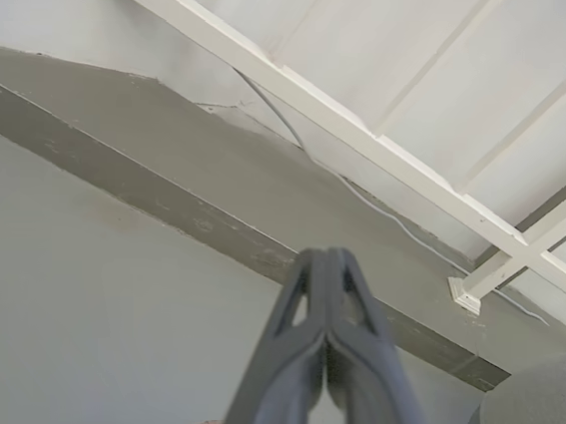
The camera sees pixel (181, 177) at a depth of 75 cm.
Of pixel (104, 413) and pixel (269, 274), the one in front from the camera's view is pixel (104, 413).
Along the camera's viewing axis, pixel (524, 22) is 91 cm out.
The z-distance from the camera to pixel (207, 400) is 60 cm.
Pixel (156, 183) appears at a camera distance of 73 cm.
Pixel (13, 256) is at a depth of 59 cm.
